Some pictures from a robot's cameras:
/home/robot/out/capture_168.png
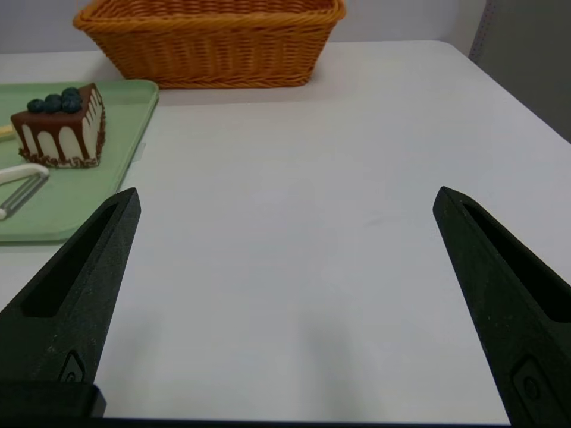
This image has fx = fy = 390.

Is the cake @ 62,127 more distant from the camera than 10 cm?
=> Yes.
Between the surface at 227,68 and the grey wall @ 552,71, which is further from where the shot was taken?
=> The grey wall @ 552,71.
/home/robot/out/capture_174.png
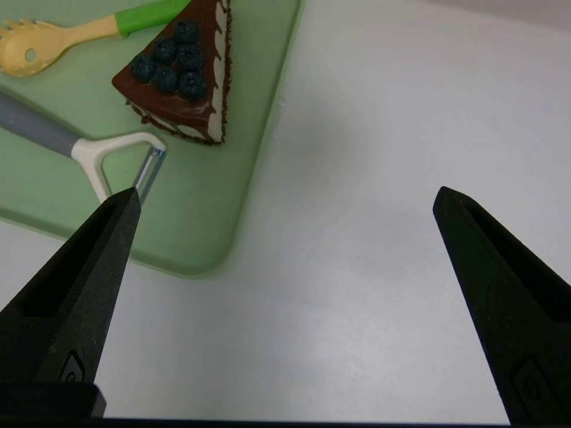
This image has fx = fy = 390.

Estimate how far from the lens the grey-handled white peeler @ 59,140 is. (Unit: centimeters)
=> 26.0 cm.
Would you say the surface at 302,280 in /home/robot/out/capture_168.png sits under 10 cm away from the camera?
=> No.
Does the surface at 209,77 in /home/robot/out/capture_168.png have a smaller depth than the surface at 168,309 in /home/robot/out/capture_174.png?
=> No.
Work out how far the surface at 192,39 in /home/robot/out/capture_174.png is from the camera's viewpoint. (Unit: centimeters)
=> 22.6 cm.
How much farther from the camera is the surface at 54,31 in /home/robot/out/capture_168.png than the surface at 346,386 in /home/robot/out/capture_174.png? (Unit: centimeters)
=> 28.1 cm.
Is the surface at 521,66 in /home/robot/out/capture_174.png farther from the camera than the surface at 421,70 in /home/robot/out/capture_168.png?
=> No.
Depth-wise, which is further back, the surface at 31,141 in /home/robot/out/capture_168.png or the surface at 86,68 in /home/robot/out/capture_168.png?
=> The surface at 86,68 in /home/robot/out/capture_168.png.
